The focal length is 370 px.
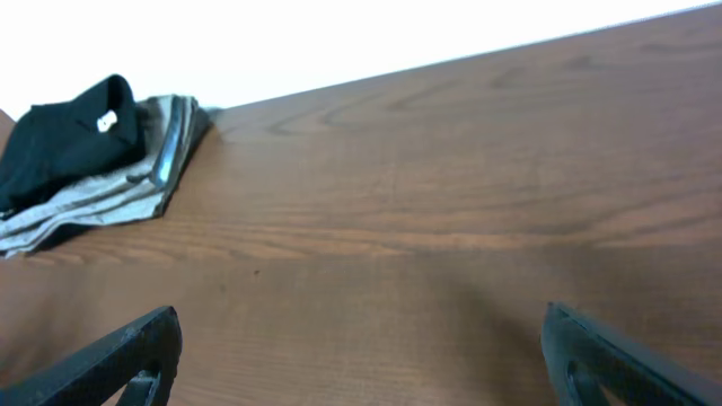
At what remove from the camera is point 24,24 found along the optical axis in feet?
2.115

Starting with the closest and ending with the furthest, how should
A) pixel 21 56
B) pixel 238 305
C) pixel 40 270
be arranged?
pixel 238 305 → pixel 40 270 → pixel 21 56

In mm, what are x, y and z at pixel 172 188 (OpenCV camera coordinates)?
(-267, -18, 525)

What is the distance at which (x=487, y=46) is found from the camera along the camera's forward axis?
1.626 feet

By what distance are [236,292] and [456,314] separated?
21.1 cm

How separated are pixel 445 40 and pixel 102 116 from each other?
19.67 inches

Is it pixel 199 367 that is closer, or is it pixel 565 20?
pixel 199 367

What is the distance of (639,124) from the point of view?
0.340 meters

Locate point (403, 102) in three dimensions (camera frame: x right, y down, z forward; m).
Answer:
(0.062, -0.134, 0.496)

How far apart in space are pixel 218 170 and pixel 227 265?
7.58 inches

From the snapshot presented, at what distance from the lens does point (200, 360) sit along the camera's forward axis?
31.7cm

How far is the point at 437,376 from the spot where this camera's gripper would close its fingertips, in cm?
18.2

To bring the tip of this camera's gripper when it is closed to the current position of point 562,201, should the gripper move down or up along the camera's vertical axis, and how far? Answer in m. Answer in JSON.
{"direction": "up", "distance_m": 0.035}

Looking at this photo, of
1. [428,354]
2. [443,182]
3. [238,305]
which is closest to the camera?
[428,354]

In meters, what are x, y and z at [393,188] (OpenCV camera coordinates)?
(0.037, -0.013, 0.387)

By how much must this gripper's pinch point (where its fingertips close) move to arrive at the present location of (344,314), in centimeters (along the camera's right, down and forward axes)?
(-1.1, 5.8, 20.8)

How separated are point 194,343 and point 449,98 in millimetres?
396

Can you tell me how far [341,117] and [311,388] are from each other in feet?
1.177

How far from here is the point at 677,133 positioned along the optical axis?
31.9 centimetres

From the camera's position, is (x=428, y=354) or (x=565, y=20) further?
(x=565, y=20)

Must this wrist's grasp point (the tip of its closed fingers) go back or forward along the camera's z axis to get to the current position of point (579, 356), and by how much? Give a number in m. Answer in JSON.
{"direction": "back", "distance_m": 0.017}

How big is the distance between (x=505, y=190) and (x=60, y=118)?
0.604 metres

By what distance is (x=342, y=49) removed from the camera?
546 mm

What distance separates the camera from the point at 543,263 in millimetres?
278

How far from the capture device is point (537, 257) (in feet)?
0.927

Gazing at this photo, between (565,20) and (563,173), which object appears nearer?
(563,173)

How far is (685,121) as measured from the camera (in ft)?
1.067
